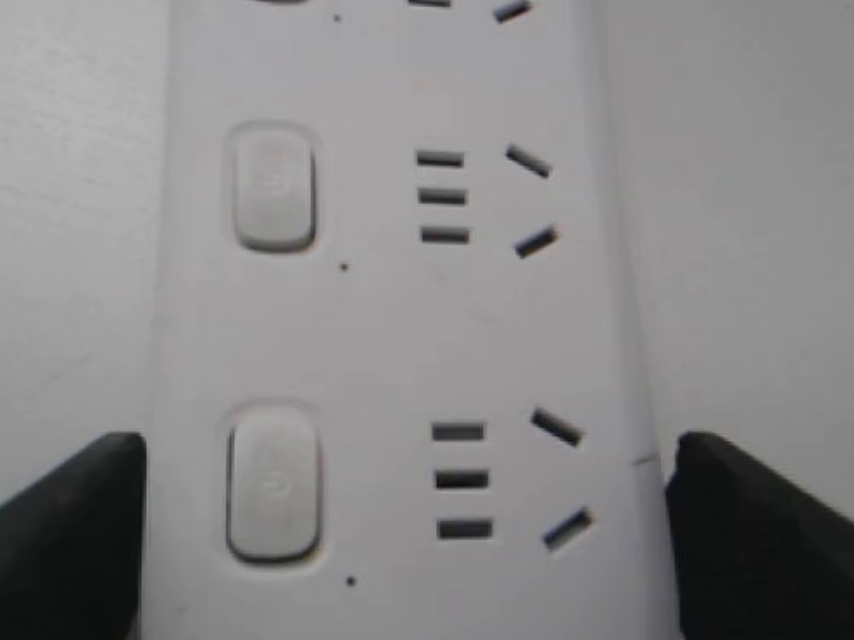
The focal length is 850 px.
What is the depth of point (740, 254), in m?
0.164
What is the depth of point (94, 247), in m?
0.139
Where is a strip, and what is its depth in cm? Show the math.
Position in the image: (409, 275)
Edge pixels: (156, 341), (639, 341)
Span in the image = 639 - 156 = 483 px
Real span: about 6.9 cm
Distance from the camera = focal length * real span / span in the image = 850 * 6.9 / 483 = 12.1 cm
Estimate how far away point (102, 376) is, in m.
0.133
